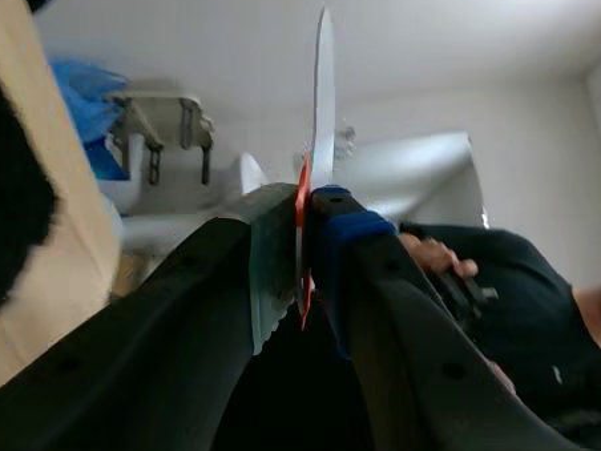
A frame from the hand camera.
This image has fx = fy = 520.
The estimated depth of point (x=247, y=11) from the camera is 1.65m.
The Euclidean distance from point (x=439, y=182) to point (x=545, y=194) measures 0.66m.
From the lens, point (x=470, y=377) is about 0.07m away.
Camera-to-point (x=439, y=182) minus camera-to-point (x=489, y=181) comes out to 0.48m.
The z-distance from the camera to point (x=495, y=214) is 2.46m.
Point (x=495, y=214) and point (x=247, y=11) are 1.52m apart.
